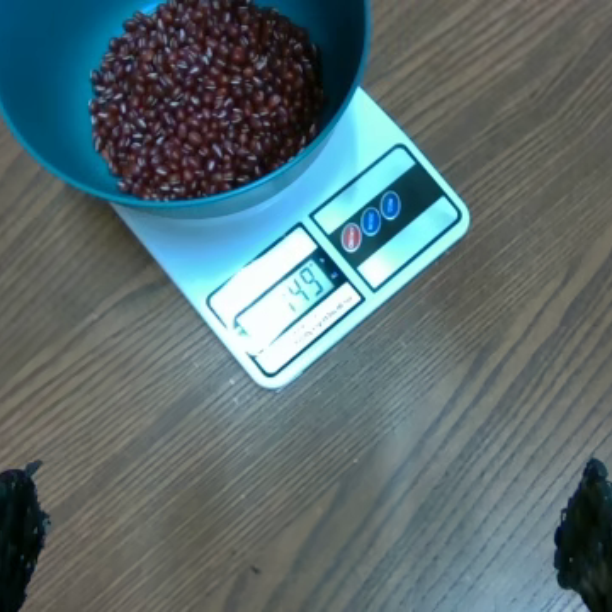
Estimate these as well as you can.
When the bowl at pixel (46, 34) and the white scale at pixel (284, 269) are compared by distance to the fingertips, the closer is the white scale.
